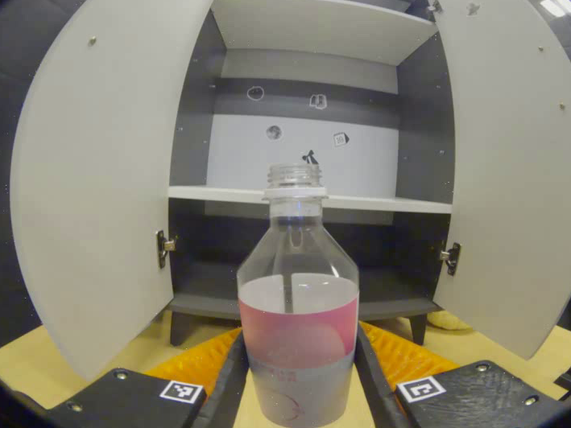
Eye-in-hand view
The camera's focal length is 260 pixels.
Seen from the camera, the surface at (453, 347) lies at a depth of 15.8 inches.
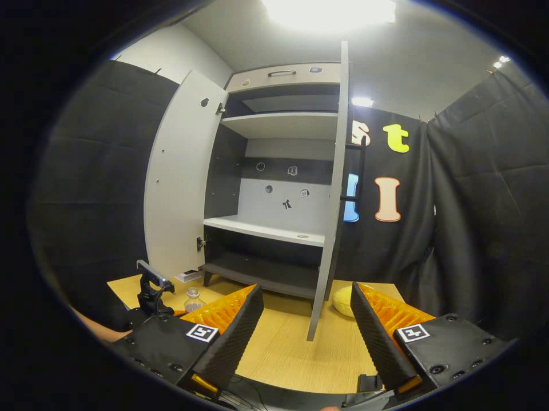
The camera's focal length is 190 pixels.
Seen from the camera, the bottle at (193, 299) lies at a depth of 14.0 inches.
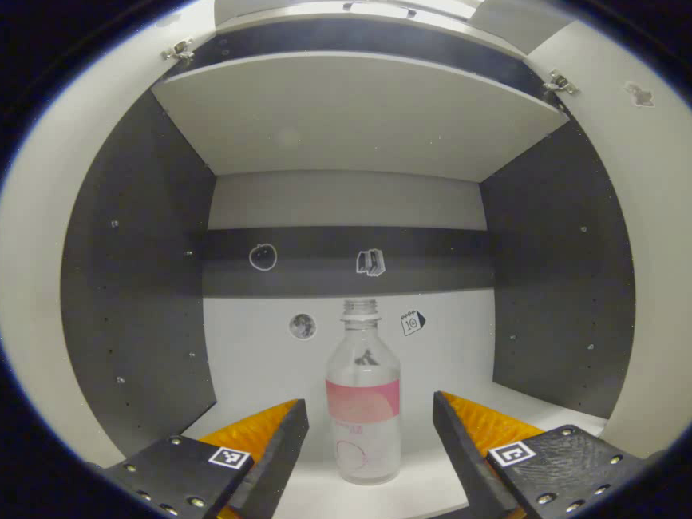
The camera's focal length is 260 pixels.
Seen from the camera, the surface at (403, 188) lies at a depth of 16.6 inches.
